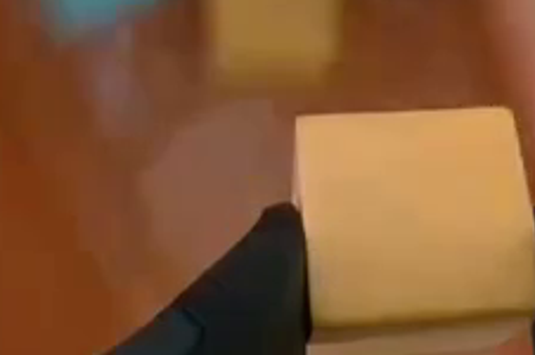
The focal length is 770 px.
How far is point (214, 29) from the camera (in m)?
0.197
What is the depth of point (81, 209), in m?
0.222
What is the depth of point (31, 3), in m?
0.209
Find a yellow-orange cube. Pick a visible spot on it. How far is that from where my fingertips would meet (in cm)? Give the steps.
Where the fingertips would meet: at (419, 249), depth ≈ 11.0 cm
Yellow-orange cube: at (413, 216), depth ≈ 10.2 cm
Forward = object depth - fingertip depth = 10.2 - 11.0 = -0.8 cm
Right of the fingertips ≈ -0.1 cm
Down from the fingertips ≈ -0.6 cm
Straight-line distance = sqrt(forward^2 + right^2 + down^2) = sqrt((-0.8)^2 + (-0.1)^2 + (-0.6)^2) = 1.0 cm
